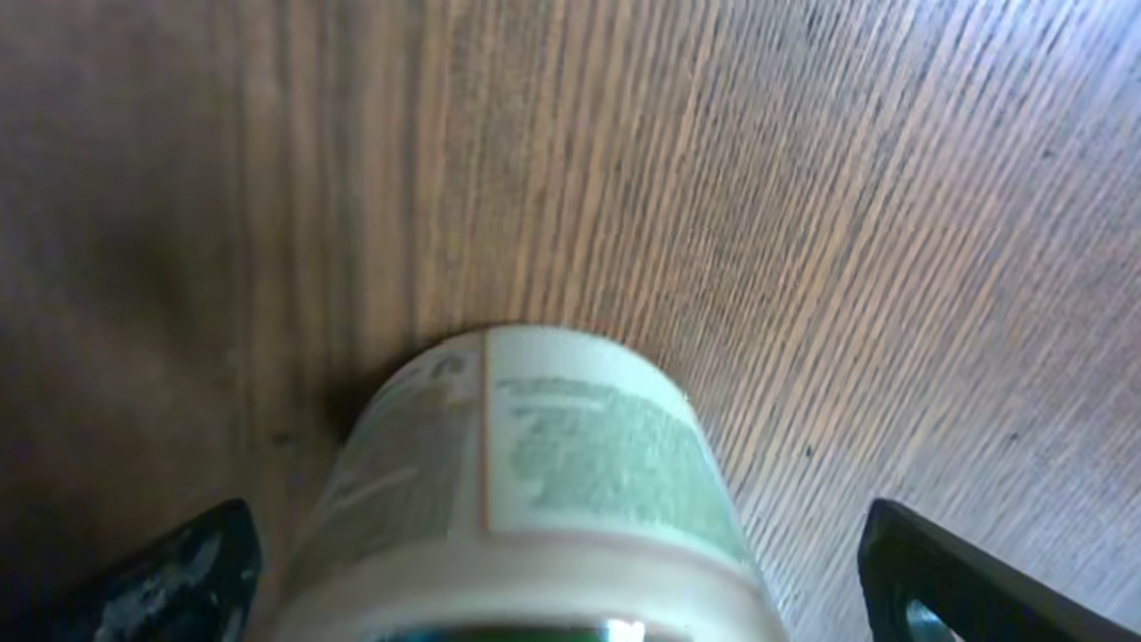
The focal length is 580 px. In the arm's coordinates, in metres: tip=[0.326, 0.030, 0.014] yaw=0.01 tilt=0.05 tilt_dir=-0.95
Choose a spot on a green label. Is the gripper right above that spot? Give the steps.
Green label: pixel (535, 475)
Spot straight below the gripper: (562, 442)
Error right in the image ≈ -0.004 m
Error up in the image ≈ 0.029 m (measured in the arm's xy plane; from this camera angle, the point appears below the landing spot)
Image right, in the arm's axes = (cos(yaw), sin(yaw)) = (cos(0.01), sin(0.01)) = (1.000, 0.010)
Image up, in the arm's axes = (-sin(yaw), cos(yaw)) = (-0.010, 1.000)
Move = error right * image right + error up * image up = -0.004 * (1.000, 0.010) + 0.029 * (-0.010, 1.000) = (-0.004, 0.029) m
Target = tip + move = (0.326, 0.030) + (-0.004, 0.029) = (0.322, 0.059) m
Length of the move = sqrt((-0.004)^2 + 0.029^2) = 0.029 m
Lined up (within 0.02 m)? 0.029 >= 0.02, so no
